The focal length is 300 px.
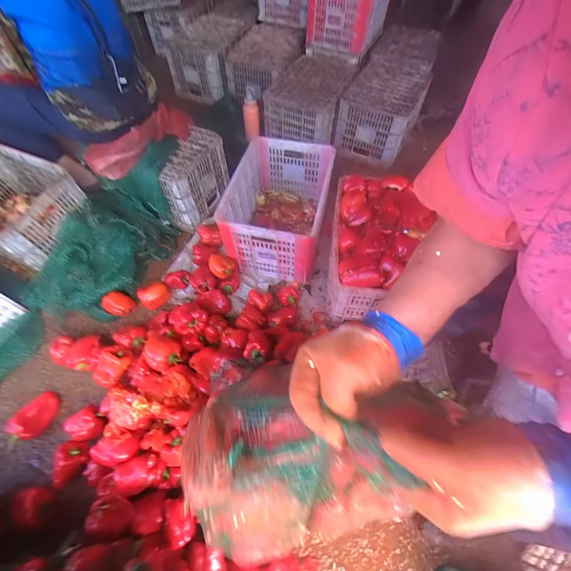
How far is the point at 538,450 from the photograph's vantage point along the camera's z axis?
0.211 meters

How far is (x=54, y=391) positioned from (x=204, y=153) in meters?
1.011

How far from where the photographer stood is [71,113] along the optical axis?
1.020 meters

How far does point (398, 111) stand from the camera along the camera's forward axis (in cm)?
144.5

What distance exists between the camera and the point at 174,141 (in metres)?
1.187

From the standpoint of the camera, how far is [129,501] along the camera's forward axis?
0.763 metres

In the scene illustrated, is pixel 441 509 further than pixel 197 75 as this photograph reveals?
No

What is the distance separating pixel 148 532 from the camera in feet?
2.478

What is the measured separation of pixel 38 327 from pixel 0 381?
0.651 feet

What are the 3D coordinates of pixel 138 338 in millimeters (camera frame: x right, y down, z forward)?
(-512, 183, 1029)

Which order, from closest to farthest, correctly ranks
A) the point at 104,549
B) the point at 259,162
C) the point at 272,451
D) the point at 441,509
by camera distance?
the point at 441,509 < the point at 272,451 < the point at 104,549 < the point at 259,162

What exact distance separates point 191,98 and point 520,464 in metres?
1.933

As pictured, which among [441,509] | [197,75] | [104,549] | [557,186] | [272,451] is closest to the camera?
[557,186]

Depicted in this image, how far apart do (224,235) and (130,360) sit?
513 millimetres

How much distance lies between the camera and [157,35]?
1.642m

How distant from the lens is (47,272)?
1.067 metres

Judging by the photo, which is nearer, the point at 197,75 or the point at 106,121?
the point at 106,121

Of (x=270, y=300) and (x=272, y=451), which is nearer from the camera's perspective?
(x=272, y=451)

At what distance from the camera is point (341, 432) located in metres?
0.254

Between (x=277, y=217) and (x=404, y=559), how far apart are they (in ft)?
3.974

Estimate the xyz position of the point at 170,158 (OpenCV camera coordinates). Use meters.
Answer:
(-0.449, -0.494, 1.150)

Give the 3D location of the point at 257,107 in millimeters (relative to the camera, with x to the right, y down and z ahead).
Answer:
(-153, -957, 1593)

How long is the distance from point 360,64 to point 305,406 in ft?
6.626
